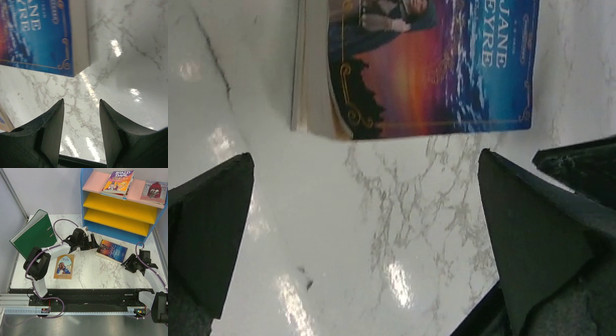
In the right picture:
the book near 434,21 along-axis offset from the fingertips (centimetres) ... 11.9
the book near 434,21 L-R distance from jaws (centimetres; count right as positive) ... 4.3
